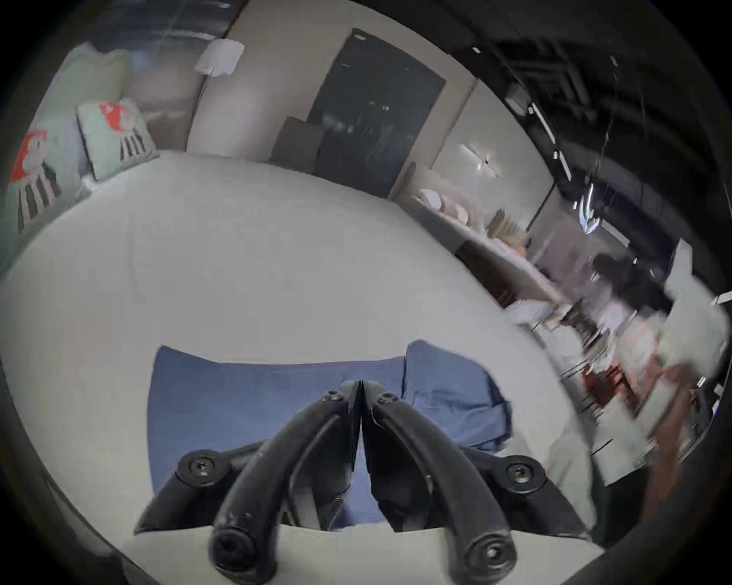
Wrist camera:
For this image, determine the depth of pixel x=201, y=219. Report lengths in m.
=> 0.352 m.
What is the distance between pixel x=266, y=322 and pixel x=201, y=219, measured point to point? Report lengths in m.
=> 0.310 m.
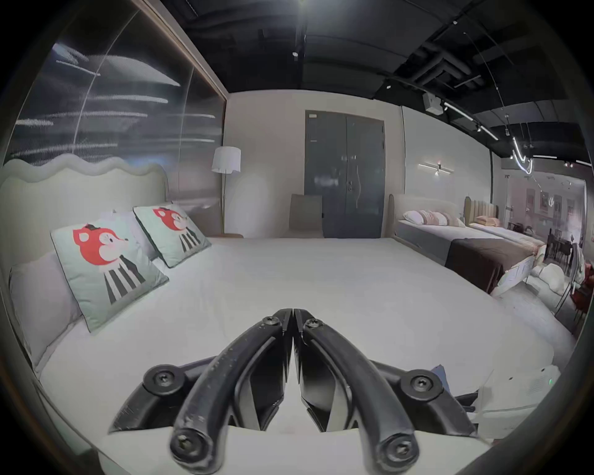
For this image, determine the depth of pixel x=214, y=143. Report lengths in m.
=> 2.246 m.
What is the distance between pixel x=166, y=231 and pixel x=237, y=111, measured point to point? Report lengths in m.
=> 2.679 m.
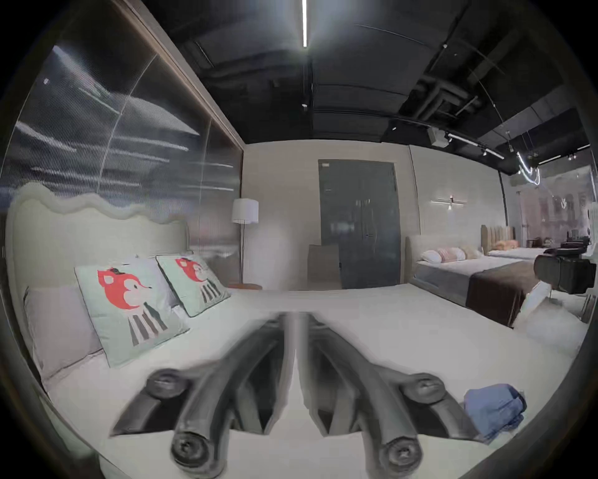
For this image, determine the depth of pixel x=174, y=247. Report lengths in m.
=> 1.214 m.
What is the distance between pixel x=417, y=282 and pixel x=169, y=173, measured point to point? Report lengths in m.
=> 3.526 m.
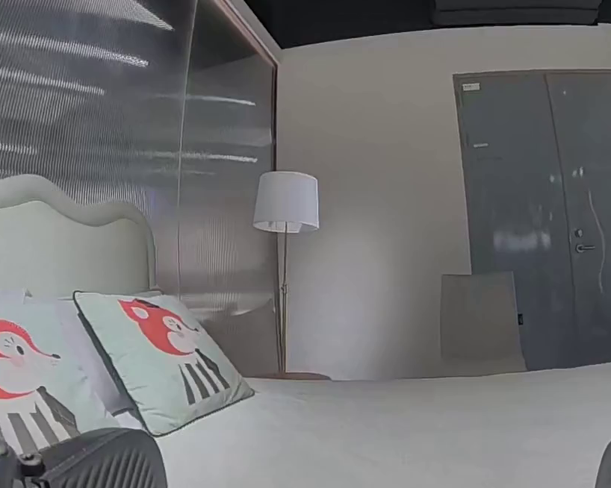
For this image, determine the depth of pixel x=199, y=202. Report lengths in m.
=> 2.177 m.
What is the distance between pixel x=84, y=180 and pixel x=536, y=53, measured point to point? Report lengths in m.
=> 3.062 m.
